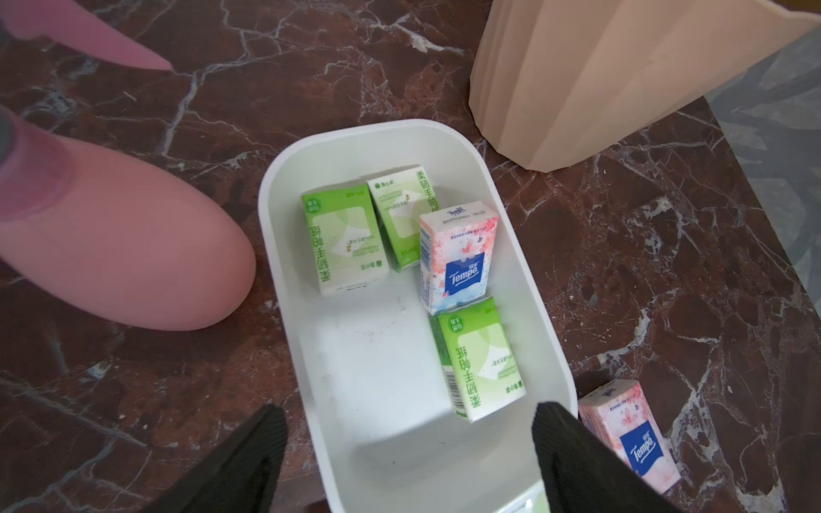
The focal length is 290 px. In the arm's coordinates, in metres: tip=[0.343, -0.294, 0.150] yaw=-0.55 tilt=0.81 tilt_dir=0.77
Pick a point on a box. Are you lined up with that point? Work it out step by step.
Box: pixel (457, 230)
Spot straight below the gripper: (365, 379)
Error right in the image ~ 0.051 m
Error up in the image ~ 0.092 m
Image right, in the arm's axes = (cos(yaw), sin(yaw)) = (cos(-0.55), sin(-0.55)) = (0.853, -0.523)
Image up, in the arm's axes = (-sin(yaw), cos(yaw)) = (0.523, 0.853)
Move = error right * image right + error up * image up = 0.051 * (0.853, -0.523) + 0.092 * (0.523, 0.853) = (0.092, 0.052) m
New position = tip + move = (0.343, -0.294) + (0.092, 0.052) = (0.435, -0.242) m
Distance to move = sqrt(0.092**2 + 0.052**2) = 0.106 m
Lined up (within 0.02 m)? 0.106 >= 0.02, so no
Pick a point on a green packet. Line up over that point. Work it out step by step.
Green packet: pixel (480, 369)
Spot straight below the gripper: (365, 379)
Error right in the image ~ 0.082 m
Error up in the image ~ 0.007 m
Image right, in the arm's axes = (cos(yaw), sin(yaw)) = (cos(-0.55), sin(-0.55)) = (0.853, -0.523)
Image up, in the arm's axes = (-sin(yaw), cos(yaw)) = (0.523, 0.853)
Move = error right * image right + error up * image up = 0.082 * (0.853, -0.523) + 0.007 * (0.523, 0.853) = (0.074, -0.037) m
New position = tip + move = (0.343, -0.294) + (0.074, -0.037) = (0.417, -0.331) m
Distance to move = sqrt(0.074**2 + (-0.037)**2) = 0.083 m
Lined up to begin with (within 0.02 m)? 0.083 >= 0.02, so no
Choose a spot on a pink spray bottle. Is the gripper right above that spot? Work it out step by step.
Pink spray bottle: pixel (112, 234)
Spot straight below the gripper: (365, 379)
Error right in the image ~ -0.111 m
Error up in the image ~ 0.060 m
Image right, in the arm's axes = (cos(yaw), sin(yaw)) = (cos(-0.55), sin(-0.55)) = (0.853, -0.523)
Image up, in the arm's axes = (-sin(yaw), cos(yaw)) = (0.523, 0.853)
Move = error right * image right + error up * image up = -0.111 * (0.853, -0.523) + 0.060 * (0.523, 0.853) = (-0.063, 0.109) m
New position = tip + move = (0.343, -0.294) + (-0.063, 0.109) = (0.280, -0.185) m
Distance to move = sqrt((-0.063)**2 + 0.109**2) = 0.126 m
Lined up (within 0.02 m)? 0.126 >= 0.02, so no
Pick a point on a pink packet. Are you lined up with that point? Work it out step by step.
Pink packet: pixel (614, 410)
Spot straight below the gripper: (365, 379)
Error right in the image ~ 0.201 m
Error up in the image ~ -0.026 m
Image right, in the arm's axes = (cos(yaw), sin(yaw)) = (cos(-0.55), sin(-0.55)) = (0.853, -0.523)
Image up, in the arm's axes = (-sin(yaw), cos(yaw)) = (0.523, 0.853)
Move = error right * image right + error up * image up = 0.201 * (0.853, -0.523) + (-0.026) * (0.523, 0.853) = (0.158, -0.127) m
New position = tip + move = (0.343, -0.294) + (0.158, -0.127) = (0.501, -0.421) m
Distance to move = sqrt(0.158**2 + (-0.127)**2) = 0.203 m
Lined up (within 0.02 m)? 0.203 >= 0.02, so no
